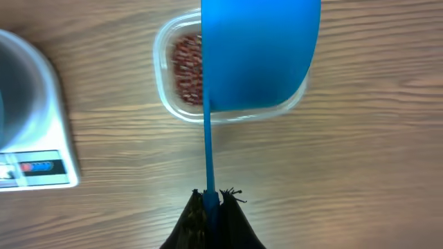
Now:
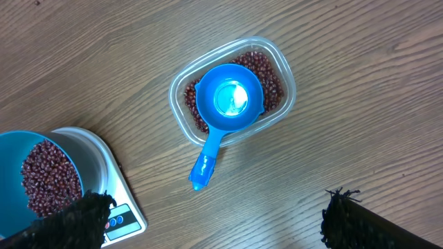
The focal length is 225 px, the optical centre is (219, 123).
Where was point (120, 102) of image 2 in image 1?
[88, 25]
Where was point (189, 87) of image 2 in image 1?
[181, 40]
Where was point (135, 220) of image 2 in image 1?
[65, 172]
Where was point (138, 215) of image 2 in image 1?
[72, 167]
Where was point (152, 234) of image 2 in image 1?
[83, 192]
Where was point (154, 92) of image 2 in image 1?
[136, 29]
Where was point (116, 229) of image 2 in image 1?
[40, 175]
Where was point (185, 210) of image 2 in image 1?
[130, 176]
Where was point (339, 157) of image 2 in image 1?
[309, 171]
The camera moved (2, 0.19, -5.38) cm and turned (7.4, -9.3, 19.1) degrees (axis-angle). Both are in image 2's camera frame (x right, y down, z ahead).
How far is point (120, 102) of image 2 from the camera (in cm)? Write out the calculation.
Match in image 1: (88, 25)
Lens distortion: small
Corrected for the turn = (88, 25) rotated by (-7.4, 9.3, -19.1) degrees = (119, 100)
Parallax in y = 100 - 102 = -2 px, too small to triangulate
Depth: about 38.2 cm
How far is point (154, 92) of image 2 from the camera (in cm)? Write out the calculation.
Match in image 1: (136, 29)
Lens distortion: small
Corrected for the turn = (136, 29) rotated by (-7.4, 9.3, -19.1) degrees = (158, 88)
Parallax in x = 158 - 154 = 4 px, too small to triangulate
Depth: about 37.4 cm
